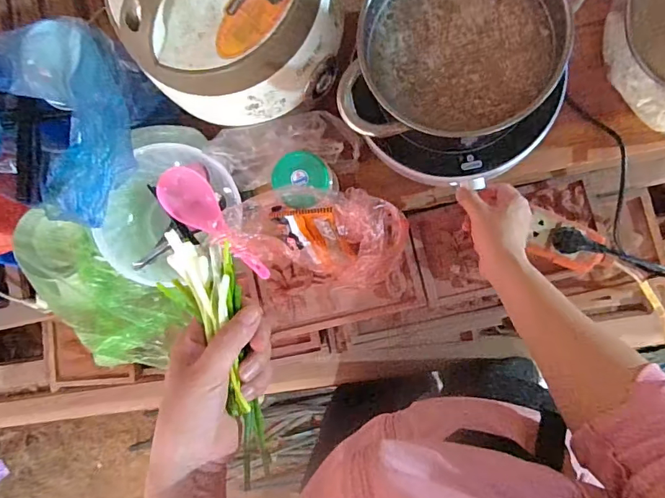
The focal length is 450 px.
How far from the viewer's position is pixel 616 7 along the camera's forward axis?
57.0 cm

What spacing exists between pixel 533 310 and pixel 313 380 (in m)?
1.024

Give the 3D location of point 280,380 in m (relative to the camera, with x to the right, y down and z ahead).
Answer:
(-0.155, 0.398, 1.373)

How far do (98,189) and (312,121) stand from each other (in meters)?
0.273

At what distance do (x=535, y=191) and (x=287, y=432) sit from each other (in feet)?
3.566

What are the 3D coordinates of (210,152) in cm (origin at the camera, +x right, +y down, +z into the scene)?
(-15.5, -12.4, 58.3)

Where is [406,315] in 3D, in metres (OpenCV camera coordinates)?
(0.111, 0.098, 0.664)

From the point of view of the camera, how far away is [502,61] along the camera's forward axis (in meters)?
0.486

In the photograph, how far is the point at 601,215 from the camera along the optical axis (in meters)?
0.598

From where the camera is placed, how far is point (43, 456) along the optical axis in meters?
1.613

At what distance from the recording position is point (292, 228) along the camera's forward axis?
0.563 meters

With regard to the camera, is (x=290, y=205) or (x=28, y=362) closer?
(x=290, y=205)

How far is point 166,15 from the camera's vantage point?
1.501 ft

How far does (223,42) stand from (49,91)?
0.241 metres

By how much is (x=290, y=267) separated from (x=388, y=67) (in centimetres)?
31.5

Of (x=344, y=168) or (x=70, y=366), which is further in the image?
(x=70, y=366)

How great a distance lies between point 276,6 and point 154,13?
116 mm

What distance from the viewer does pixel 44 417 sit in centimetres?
105.5

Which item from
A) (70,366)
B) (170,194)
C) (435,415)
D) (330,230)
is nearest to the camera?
(435,415)

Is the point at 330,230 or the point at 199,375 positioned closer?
the point at 199,375

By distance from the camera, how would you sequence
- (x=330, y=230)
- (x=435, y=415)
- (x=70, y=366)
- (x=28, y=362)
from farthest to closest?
(x=28, y=362), (x=70, y=366), (x=330, y=230), (x=435, y=415)

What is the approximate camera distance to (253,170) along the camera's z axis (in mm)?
596

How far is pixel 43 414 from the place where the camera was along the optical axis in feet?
3.474
